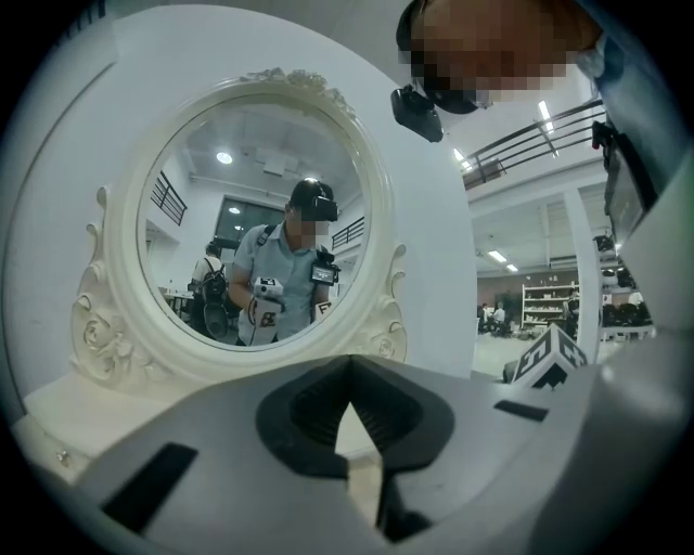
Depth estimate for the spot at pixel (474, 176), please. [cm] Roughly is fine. It's 217 cm away.
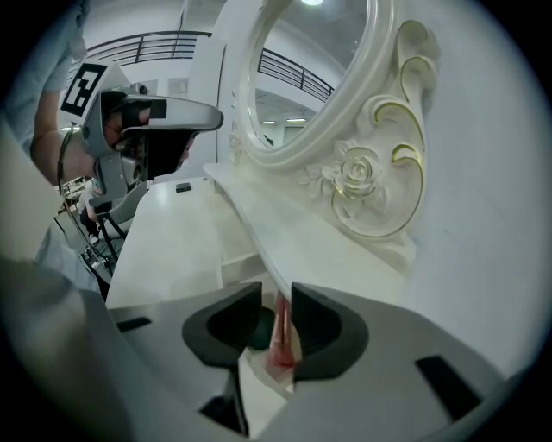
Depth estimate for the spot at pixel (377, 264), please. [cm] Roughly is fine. It's 15 cm away.
